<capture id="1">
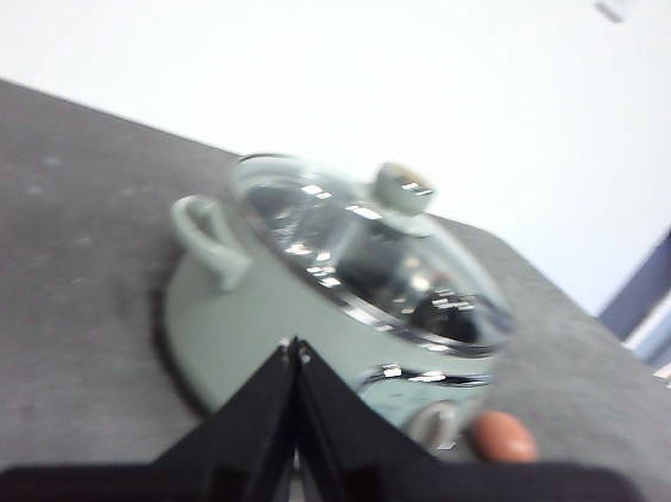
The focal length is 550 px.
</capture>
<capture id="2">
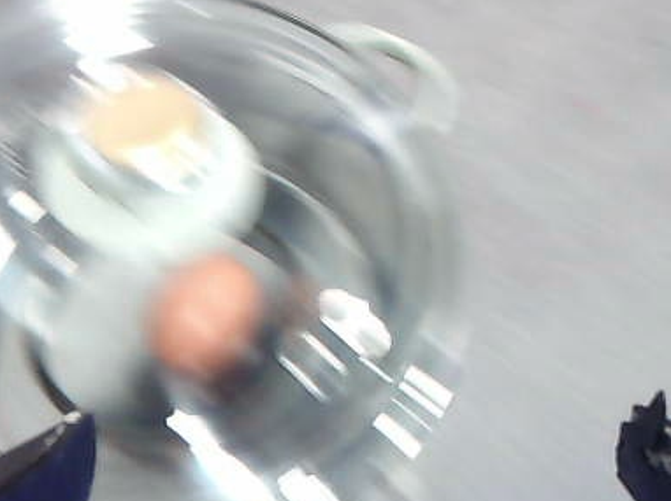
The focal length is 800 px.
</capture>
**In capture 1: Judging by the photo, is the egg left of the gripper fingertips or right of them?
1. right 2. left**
1

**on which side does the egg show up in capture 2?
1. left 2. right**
1

